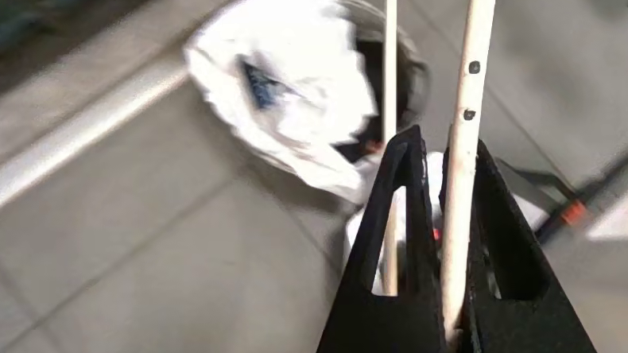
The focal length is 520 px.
[request] Is the spot at column 52, row 310 in excess of 200 cm from the lens? True or false?
[reply] false
[request] Estimate depth: the spot at column 102, row 345. In cm, please.
[reply] 131 cm
[request] What depth does the camera see the spot at column 257, row 102 at? In cm, please.
[reply] 91 cm
